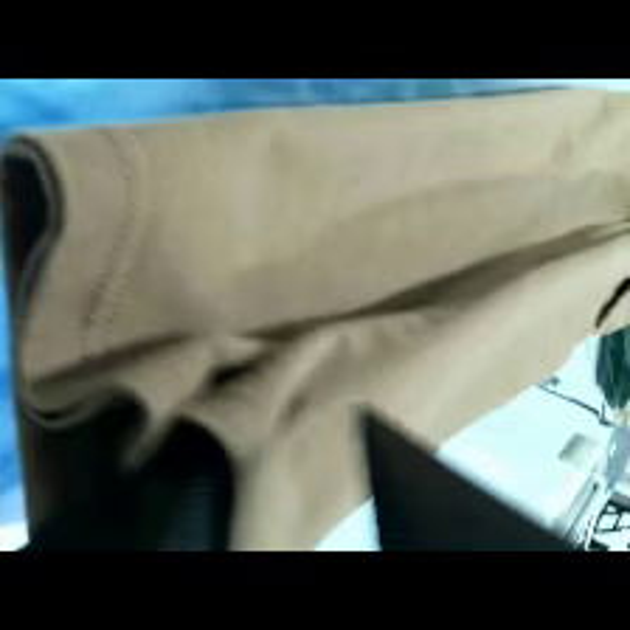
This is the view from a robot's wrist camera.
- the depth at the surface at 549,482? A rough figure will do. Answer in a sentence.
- From where the picture was taken, the surface at 549,482 is about 0.76 meters away.
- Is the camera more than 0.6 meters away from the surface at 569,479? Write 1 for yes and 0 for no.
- 1
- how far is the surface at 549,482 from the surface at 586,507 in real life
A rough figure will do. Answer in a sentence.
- The distance separating the surface at 586,507 and the surface at 549,482 is roughly 0.17 meters.
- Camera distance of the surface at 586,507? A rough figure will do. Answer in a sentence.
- From where the picture was taken, the surface at 586,507 is about 0.89 meters away.
